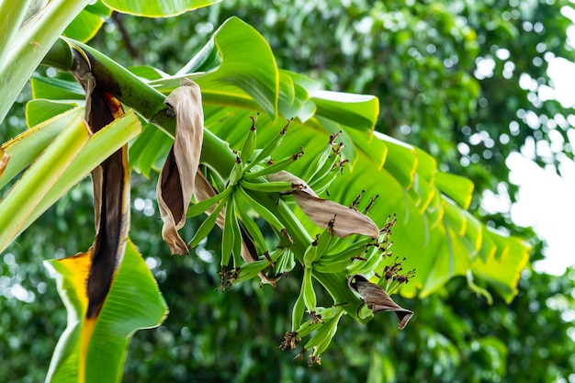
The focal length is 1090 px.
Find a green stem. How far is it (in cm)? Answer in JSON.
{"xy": [209, 155], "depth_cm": 176.1}
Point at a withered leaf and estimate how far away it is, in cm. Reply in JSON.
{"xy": [105, 190], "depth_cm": 169.4}
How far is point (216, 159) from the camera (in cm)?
176.0
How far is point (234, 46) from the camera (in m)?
1.97
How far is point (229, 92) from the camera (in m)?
2.19
